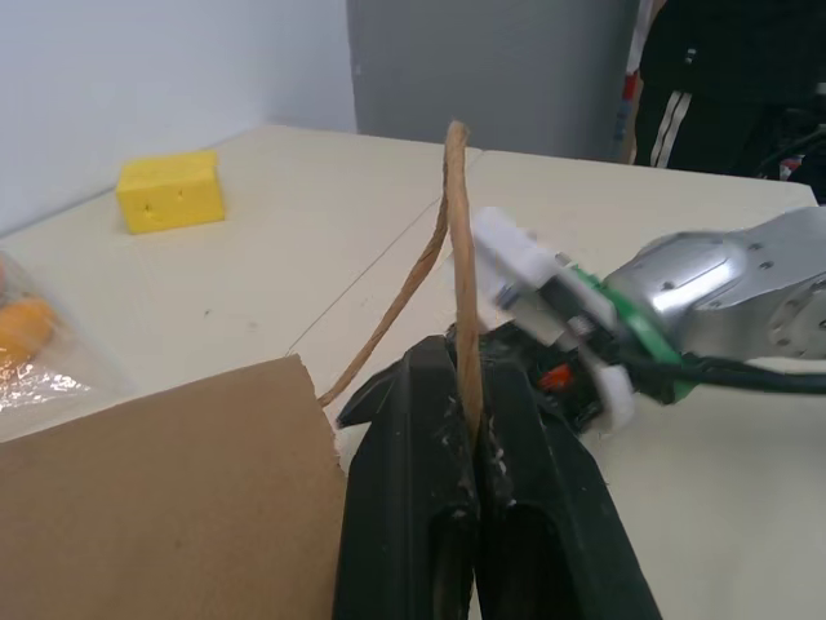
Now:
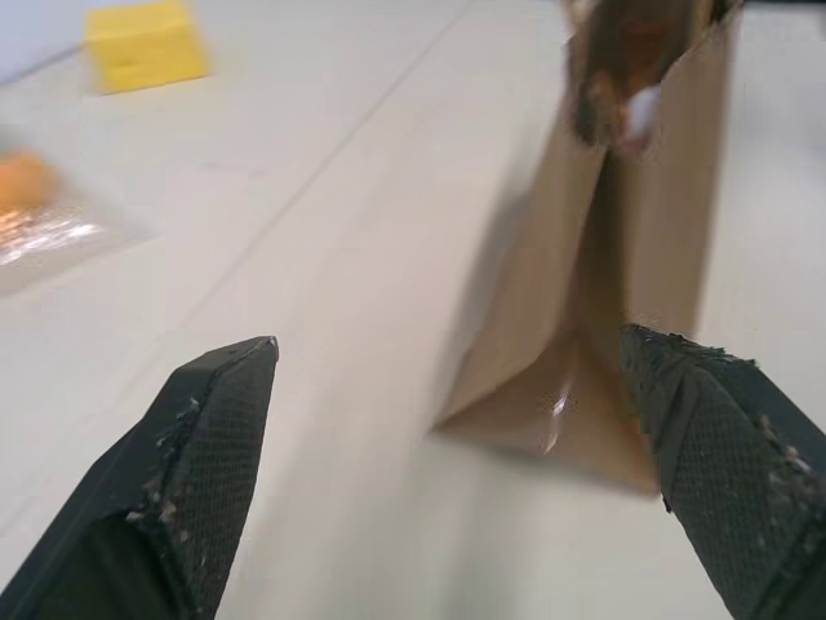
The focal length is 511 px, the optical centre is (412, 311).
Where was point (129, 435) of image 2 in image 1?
on the gripper
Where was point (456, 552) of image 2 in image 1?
out of view
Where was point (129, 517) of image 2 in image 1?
on the gripper
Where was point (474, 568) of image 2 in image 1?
out of view
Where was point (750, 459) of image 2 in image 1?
on the gripper
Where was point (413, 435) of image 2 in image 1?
out of view
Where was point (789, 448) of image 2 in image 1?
on the gripper
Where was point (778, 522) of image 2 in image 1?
on the gripper
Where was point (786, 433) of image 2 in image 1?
on the gripper
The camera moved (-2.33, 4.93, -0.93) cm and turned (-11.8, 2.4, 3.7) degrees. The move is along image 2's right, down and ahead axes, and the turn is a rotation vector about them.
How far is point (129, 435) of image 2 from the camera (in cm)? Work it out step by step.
Same point in image 1: it moves with the camera, so can't triangulate
Depth ~ 6.5 cm
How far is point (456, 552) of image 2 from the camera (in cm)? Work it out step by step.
Same point in image 1: out of view, so can't triangulate
Depth ~ 18.1 cm
